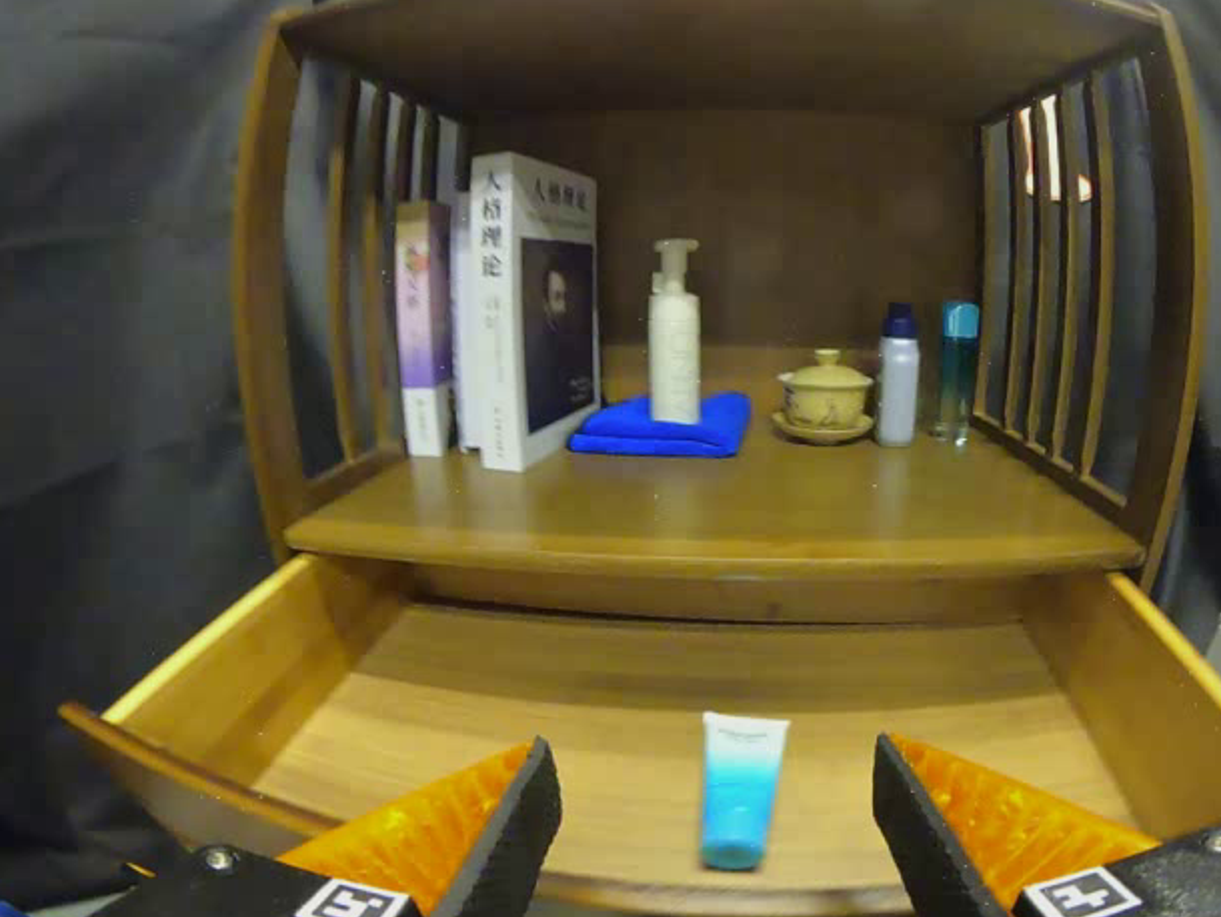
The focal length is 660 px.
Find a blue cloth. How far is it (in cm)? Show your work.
Position in the image: (619, 429)
Edges: (581, 425), (747, 425)
Size in pixels = 747 - 581 = 166 px
True size ~ 13.8 cm
Depth = focal length * true size / size in pixels = 660 * 13.8 / 166 = 54.9 cm
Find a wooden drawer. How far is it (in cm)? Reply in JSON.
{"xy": [353, 683], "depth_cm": 37.2}
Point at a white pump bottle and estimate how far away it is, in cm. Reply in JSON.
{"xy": [673, 303], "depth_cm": 53.2}
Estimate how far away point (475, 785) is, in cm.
11.8
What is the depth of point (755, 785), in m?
0.291
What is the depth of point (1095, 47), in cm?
28.0
